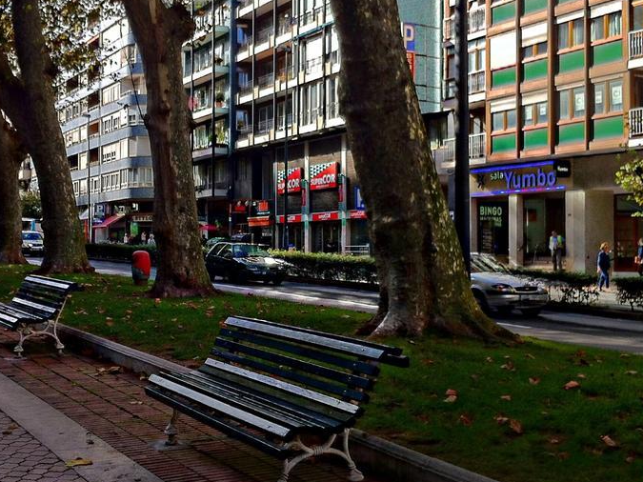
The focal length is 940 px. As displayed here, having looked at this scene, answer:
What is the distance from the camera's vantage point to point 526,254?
39677 mm

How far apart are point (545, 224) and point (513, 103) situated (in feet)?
16.9

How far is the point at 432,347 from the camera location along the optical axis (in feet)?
30.4

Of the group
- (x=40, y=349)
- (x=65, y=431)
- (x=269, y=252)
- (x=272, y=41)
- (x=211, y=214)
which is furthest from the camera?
(x=211, y=214)

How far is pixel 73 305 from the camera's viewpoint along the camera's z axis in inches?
618

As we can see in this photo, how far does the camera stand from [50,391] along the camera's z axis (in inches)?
340

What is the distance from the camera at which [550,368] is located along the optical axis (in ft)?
27.3

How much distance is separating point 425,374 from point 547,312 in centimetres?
1521

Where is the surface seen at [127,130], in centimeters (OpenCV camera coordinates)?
(-1542, -881, 7384)

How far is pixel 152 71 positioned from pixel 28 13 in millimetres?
8000

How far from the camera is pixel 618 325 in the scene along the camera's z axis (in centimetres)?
1932

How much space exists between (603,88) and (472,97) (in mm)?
7312

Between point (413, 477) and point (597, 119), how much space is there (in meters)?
31.7

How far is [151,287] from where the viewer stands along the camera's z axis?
672 inches

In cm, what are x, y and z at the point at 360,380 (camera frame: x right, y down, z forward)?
(22, 79, 535)

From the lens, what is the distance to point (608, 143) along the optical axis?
3459cm

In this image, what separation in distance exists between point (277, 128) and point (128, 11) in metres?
39.8

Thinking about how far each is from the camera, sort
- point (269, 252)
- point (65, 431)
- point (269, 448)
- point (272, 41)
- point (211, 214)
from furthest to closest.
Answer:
point (211, 214) > point (272, 41) > point (269, 252) > point (65, 431) > point (269, 448)

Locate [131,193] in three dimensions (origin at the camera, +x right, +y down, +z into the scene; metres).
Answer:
(-14.87, -3.70, 73.10)

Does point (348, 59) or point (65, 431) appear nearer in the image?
point (65, 431)

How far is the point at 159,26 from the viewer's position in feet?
52.0

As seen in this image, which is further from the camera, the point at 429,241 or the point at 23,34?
the point at 23,34

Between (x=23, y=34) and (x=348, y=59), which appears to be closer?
(x=348, y=59)
